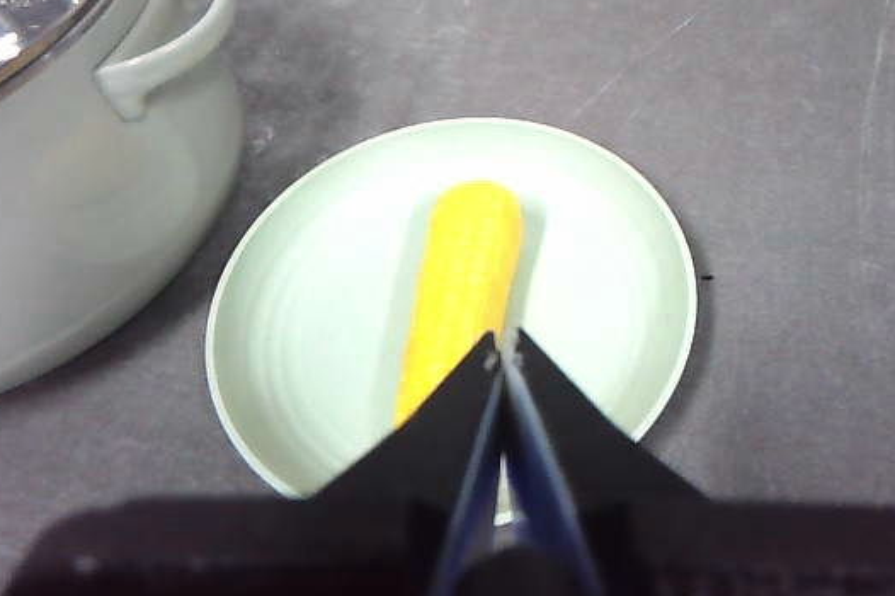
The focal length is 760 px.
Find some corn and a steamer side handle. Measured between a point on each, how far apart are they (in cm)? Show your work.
Corn: pixel (460, 283), depth: about 30.0 cm
Steamer side handle: pixel (181, 41), depth: about 28.2 cm
Difference in the image plane: about 13.5 cm
Depth difference = 30.0 - 28.2 = 1.8 cm
Total distance = sqrt(difference in the image plane^2 + depth difference^2) = sqrt(13.5^2 + 1.8^2) = 13.6 cm
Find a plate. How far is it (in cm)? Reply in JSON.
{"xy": [627, 239], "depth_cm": 34.4}
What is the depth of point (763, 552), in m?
0.054
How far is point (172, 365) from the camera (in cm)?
33.7
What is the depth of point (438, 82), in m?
0.444
